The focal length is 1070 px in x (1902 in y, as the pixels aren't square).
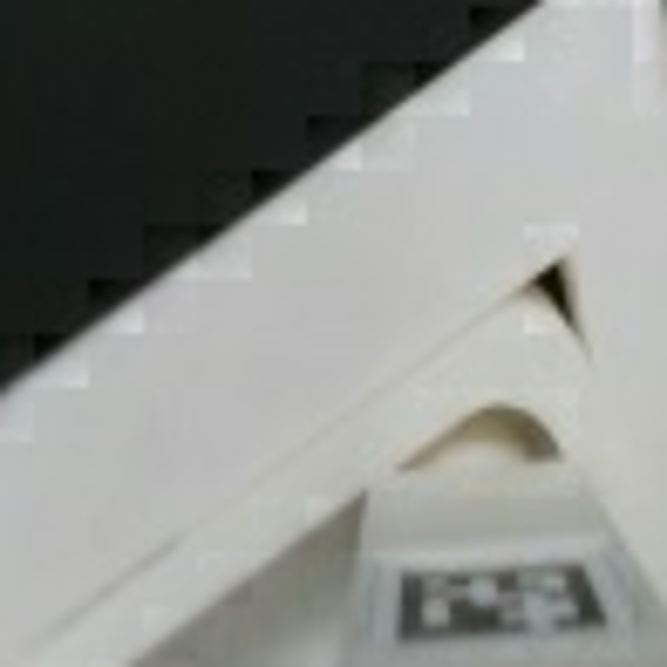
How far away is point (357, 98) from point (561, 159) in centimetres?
4.2

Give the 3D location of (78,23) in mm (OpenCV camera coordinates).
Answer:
(-42, -29, 188)

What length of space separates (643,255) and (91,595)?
0.284ft

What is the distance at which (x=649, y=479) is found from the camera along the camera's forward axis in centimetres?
15.7

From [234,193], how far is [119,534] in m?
0.04

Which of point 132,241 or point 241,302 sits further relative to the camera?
point 132,241

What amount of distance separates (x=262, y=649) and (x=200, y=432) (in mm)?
36

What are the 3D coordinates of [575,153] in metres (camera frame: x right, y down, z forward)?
(0.035, -0.015, 0.155)

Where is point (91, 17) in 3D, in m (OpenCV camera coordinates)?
(-0.040, -0.030, 0.188)

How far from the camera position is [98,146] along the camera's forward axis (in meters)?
0.19

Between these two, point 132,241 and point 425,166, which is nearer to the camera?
point 425,166

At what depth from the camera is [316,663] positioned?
0.19m

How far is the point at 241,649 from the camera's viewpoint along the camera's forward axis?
0.624 feet

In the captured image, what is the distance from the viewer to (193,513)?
163 millimetres

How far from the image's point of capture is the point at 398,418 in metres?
0.16

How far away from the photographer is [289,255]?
16.0 centimetres

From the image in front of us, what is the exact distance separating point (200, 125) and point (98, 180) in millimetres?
18

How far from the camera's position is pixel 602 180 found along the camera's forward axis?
15.4cm

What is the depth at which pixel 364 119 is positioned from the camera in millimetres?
185

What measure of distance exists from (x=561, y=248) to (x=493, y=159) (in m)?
0.01
